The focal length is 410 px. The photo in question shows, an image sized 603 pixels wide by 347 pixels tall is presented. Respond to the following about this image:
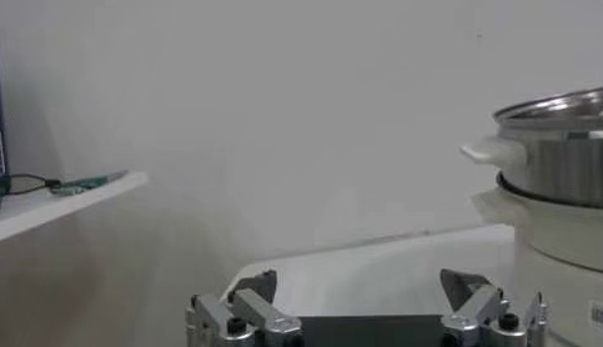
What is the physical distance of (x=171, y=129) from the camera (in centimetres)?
77.0

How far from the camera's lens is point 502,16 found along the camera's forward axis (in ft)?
2.101

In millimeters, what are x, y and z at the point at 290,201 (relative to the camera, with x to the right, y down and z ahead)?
(-19, 52, 758)

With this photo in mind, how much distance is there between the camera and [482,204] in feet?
1.378

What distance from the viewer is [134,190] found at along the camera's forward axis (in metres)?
0.802

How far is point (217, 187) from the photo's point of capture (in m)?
0.775

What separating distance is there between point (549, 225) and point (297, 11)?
525mm

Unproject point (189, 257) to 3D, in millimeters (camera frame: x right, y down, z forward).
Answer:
(-215, 162, 809)

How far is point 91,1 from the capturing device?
0.754 metres

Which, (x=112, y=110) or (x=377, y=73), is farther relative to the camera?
(x=112, y=110)

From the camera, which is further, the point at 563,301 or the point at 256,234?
the point at 256,234

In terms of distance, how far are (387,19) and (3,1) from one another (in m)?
0.683

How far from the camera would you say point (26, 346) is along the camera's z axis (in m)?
0.904

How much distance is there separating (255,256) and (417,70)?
17.63 inches

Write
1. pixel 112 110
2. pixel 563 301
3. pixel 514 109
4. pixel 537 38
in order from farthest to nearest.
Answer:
pixel 112 110, pixel 537 38, pixel 514 109, pixel 563 301

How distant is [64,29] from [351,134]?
54.6cm

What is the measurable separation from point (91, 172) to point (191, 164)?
7.80 inches

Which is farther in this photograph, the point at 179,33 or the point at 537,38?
the point at 179,33

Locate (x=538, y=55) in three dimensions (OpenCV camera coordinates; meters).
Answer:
(0.390, -0.194, 0.641)

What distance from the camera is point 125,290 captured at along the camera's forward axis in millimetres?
844

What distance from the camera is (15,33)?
2.584 feet

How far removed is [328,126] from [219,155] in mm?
208

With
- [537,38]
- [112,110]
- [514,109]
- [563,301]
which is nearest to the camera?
[563,301]
